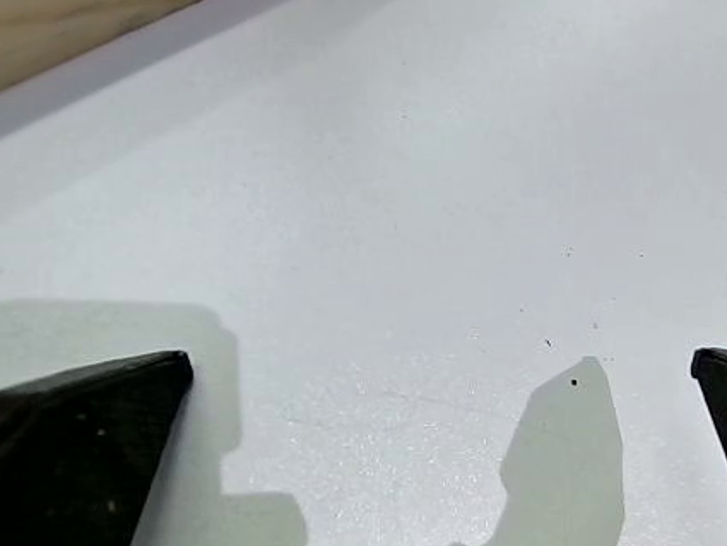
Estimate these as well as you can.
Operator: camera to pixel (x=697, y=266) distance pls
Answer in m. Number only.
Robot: 0.125
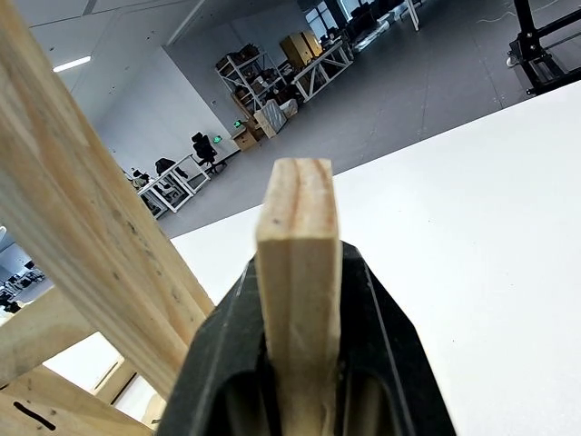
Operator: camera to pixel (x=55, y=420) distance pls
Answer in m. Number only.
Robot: 0.147
